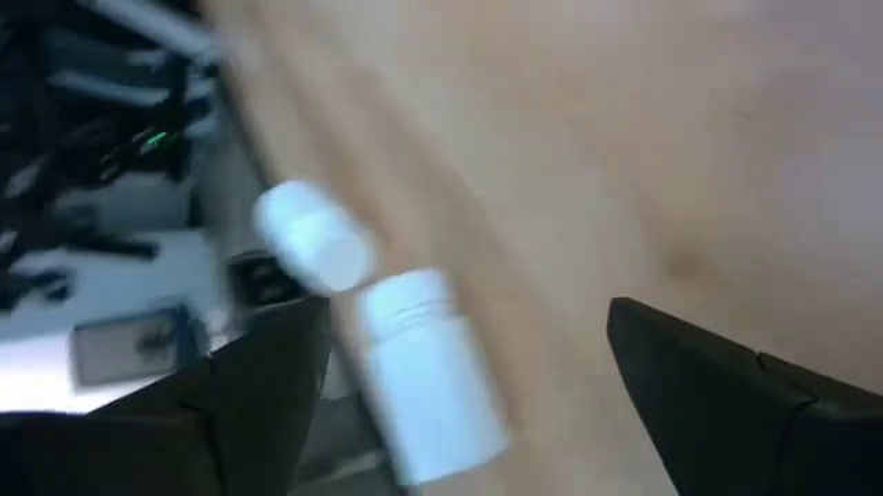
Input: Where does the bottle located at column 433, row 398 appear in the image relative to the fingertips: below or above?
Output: Below
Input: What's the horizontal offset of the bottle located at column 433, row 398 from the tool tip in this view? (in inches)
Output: left 0.5
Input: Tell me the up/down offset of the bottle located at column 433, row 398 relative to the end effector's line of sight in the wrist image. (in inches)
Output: down 2.5
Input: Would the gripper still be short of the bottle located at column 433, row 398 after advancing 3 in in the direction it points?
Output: No
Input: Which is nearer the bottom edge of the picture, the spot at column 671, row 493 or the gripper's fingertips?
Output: The spot at column 671, row 493
